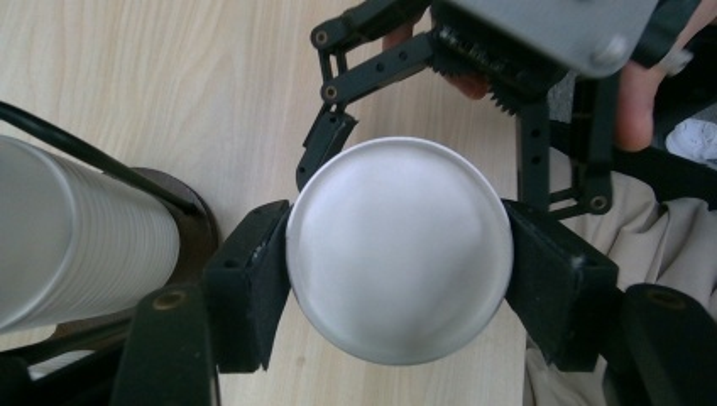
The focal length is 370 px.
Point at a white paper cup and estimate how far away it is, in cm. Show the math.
Location: (399, 241)
Edge pixels: (399, 137), (399, 364)
Size in the image = 364 - 137 = 227 px
Real size ≈ 5.3 cm
Distance from the camera = focal length * real size / size in the image = 370 * 5.3 / 227 = 8.6 cm
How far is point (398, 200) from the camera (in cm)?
8.7
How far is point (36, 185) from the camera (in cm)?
12.5
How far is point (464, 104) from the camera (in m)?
0.283
